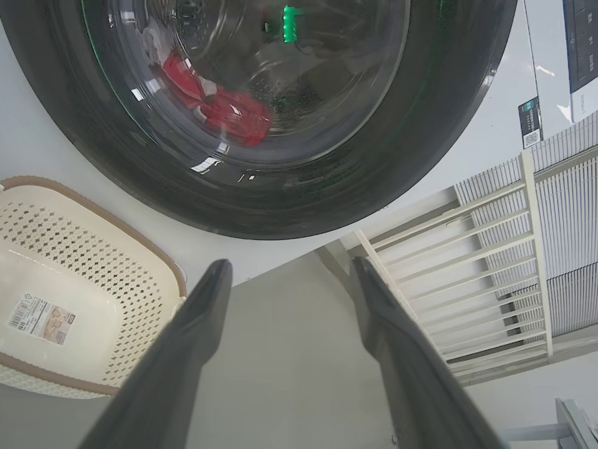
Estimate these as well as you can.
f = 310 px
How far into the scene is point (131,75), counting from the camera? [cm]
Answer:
That's 35.1cm.
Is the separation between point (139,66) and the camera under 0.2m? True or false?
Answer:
false
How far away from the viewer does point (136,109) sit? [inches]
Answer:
I'd say 14.3in.
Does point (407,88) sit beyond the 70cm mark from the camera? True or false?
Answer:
false
